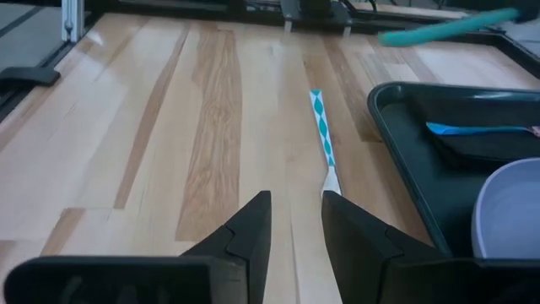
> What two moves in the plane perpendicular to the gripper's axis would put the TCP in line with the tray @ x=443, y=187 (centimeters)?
15.4 to the right, then 6.6 down
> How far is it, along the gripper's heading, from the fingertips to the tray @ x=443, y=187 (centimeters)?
13.8
